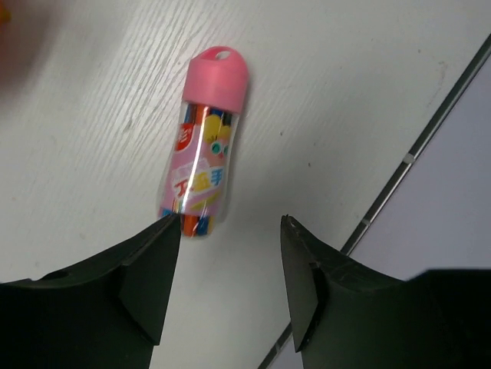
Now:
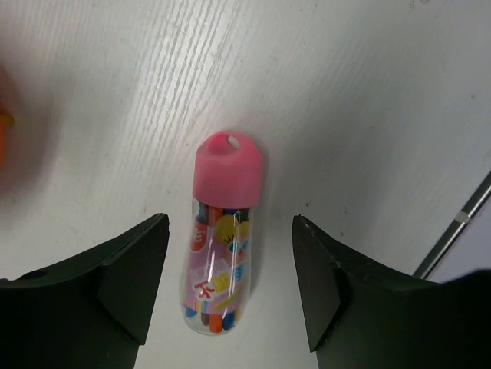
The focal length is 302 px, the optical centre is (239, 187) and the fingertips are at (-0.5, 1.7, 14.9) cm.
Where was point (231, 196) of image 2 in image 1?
[219, 96]
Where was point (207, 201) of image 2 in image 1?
[197, 99]
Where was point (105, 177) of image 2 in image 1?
[95, 87]
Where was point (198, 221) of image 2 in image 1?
[185, 122]
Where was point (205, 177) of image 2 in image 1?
[198, 78]
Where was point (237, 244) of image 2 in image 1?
[219, 147]
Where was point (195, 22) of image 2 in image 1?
out of view
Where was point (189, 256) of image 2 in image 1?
[172, 157]
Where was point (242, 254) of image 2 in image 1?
[222, 159]
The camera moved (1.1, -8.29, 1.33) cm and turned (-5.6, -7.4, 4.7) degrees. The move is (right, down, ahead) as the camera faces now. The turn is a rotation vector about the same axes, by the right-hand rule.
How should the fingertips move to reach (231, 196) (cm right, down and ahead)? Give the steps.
Same point in image 1: (219, 96)
Lens distortion: small
With the camera's turn undone = (219, 96) rotated by (5.6, 7.4, -4.7) degrees = (249, 63)
Disparity in y = 63 - 196 = -133 px
Pixels from centre = 63 - 187 = -124 px
Depth = (focal length × move down - pixels from centre × move ahead) / disparity = (302 × (-8.29) - (-124) × 1.33) / (-133) = (-2503.58 - (-164.92)) / (-133) = -2338.66 / (-133) = 17.6 cm
Right of the camera = (x - centre x) × depth / focal length = (231 - 239) × 17.6 / 302 = -0.5 cm
Down from the camera = (y - centre y) × depth / focal length = (196 - 187) × 17.6 / 302 = 0.5 cm
Offset = (right, down, depth) - fingertips = (-0.5, 0.5, 17.6) - (-0.5, 1.7, 14.9) = (0.0, -1.2, 2.7) cm
Between the fingers? no
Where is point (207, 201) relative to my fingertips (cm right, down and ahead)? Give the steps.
Same point in image 1: (197, 99)
Lens distortion: small
With the camera's turn undone = (197, 99) rotated by (5.6, 7.4, -4.7) degrees = (227, 69)
Disparity in y = 69 - 201 = -132 px
Pixels from centre = 69 - 187 = -118 px
Depth = (focal length × move down - pixels from centre × move ahead) / disparity = (302 × (-8.29) - (-118) × 1.33) / (-132) = (-2503.58 - (-156.94)) / (-132) = -2346.64 / (-132) = 17.8 cm
Right of the camera = (x - centre x) × depth / focal length = (207 - 239) × 17.8 / 302 = -1.9 cm
Down from the camera = (y - centre y) × depth / focal length = (201 - 187) × 17.8 / 302 = 0.8 cm
Offset = (right, down, depth) - fingertips = (-1.9, 0.8, 17.8) - (-0.5, 1.7, 14.9) = (-1.4, -0.9, 2.9) cm
Between the fingers? no
